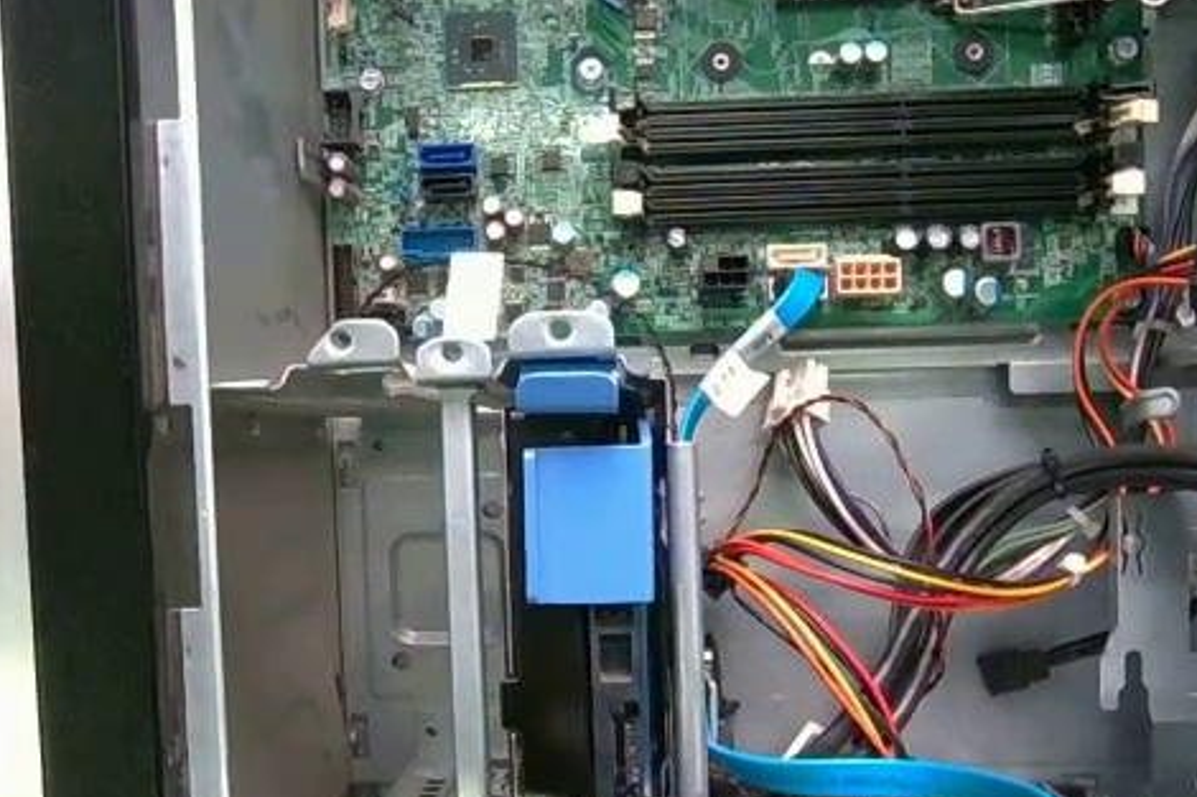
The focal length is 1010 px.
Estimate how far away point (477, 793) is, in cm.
17.1
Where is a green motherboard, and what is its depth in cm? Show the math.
Position in the image: (531, 11)
Opposite edges: (327, 99), (1088, 99)
Span in the image = 1088 − 327 = 761 px
Real span ≈ 22.1 cm
Depth = focal length × real span ÷ span in the image = 1010 × 22.1 ÷ 761 = 29.3 cm
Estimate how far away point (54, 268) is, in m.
0.15
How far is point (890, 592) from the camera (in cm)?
24.5
